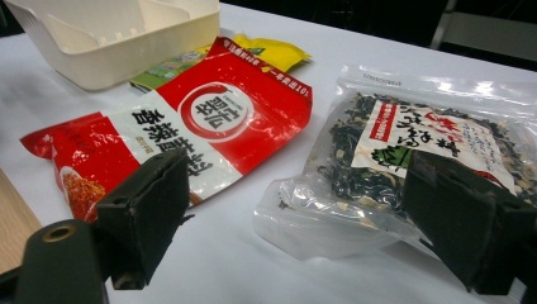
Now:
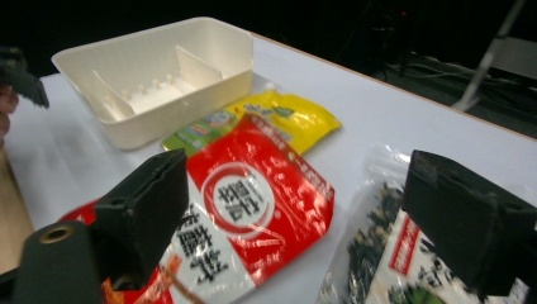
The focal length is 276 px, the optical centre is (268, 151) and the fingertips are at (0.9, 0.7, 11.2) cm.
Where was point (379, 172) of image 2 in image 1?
[352, 87]
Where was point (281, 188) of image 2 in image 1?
[260, 96]
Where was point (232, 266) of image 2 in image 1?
[216, 164]
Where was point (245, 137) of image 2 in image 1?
[217, 61]
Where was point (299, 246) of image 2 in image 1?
[281, 139]
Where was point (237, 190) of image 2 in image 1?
[215, 104]
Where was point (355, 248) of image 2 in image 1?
[336, 130]
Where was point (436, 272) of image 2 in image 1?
[413, 138]
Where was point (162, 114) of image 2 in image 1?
[130, 51]
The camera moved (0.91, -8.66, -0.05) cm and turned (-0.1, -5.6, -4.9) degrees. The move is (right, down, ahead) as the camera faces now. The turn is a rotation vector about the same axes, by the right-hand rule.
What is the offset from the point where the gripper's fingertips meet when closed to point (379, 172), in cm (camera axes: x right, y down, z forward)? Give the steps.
Same point in image 1: (352, 87)
Lens distortion: small
With the camera's turn undone = (352, 87) rotated by (0.1, 5.6, 4.9) degrees = (388, 93)
Parallax in y = 93 - 172 = -79 px
Pixels from centre = 93 - 151 = -58 px
Depth = (focal length * move down - pixels from centre * move ahead) / parallax = (276 * (-8.66) - (-58) * (-0.05)) / (-79) = (-2390.16 - 2.9) / (-79) = -2393.06 / (-79) = 30.3 cm
Right of the camera = (x - centre x) * depth / focal length = (379 - 268) * 30.3 / 276 = 12.2 cm
Down from the camera = (y - centre y) * depth / focal length = (172 - 151) * 30.3 / 276 = 2.3 cm
Offset = (right, down, depth) - fingertips = (12.2, 2.3, 30.3) - (0.9, 0.7, 11.2) = (11.3, 1.6, 19.1) cm
Is that point where the fingertips would close? no
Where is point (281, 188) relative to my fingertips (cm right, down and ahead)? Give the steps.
Same point in image 1: (260, 96)
Lens distortion: small
With the camera's turn undone = (260, 96) rotated by (0.1, 5.6, 4.9) degrees = (292, 96)
Parallax in y = 96 - 188 = -92 px
Pixels from centre = 96 - 151 = -55 px
Depth = (focal length * move down - pixels from centre * move ahead) / parallax = (276 * (-8.66) - (-55) * (-0.05)) / (-92) = (-2390.16 - 2.75) / (-92) = -2392.91 / (-92) = 26.0 cm
Right of the camera = (x - centre x) * depth / focal length = (281 - 268) * 26.0 / 276 = 1.2 cm
Down from the camera = (y - centre y) * depth / focal length = (188 - 151) * 26.0 / 276 = 3.5 cm
Offset = (right, down, depth) - fingertips = (1.2, 3.5, 26.0) - (0.9, 0.7, 11.2) = (0.3, 2.8, 14.8) cm
Is that point where the fingertips would close? no
